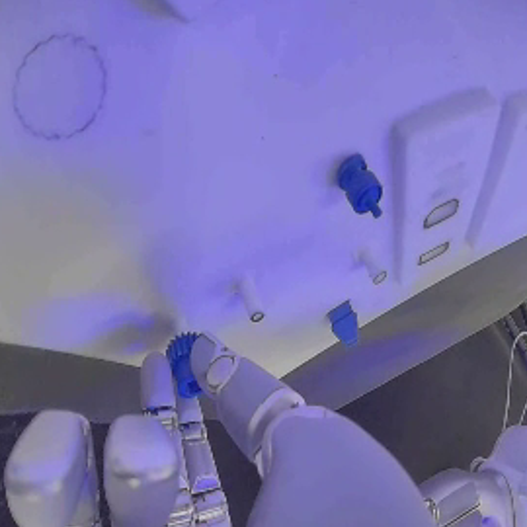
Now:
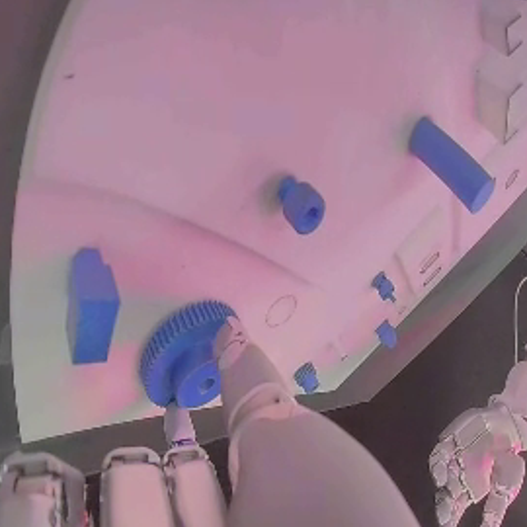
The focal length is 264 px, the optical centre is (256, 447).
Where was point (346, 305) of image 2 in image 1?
[274, 192]
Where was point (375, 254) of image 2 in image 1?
[355, 80]
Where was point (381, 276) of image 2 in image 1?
[359, 161]
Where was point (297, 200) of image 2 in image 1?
moved
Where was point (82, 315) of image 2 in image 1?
moved
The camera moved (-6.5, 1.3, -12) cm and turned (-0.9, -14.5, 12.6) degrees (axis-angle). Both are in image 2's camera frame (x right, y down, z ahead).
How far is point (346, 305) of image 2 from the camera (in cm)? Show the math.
In image 1: (274, 192)
Lens distortion: too large to triangulate
Depth ≈ 20.0 cm
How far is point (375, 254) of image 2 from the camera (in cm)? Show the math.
In image 1: (355, 80)
Lens distortion: too large to triangulate
Depth ≈ 15.9 cm
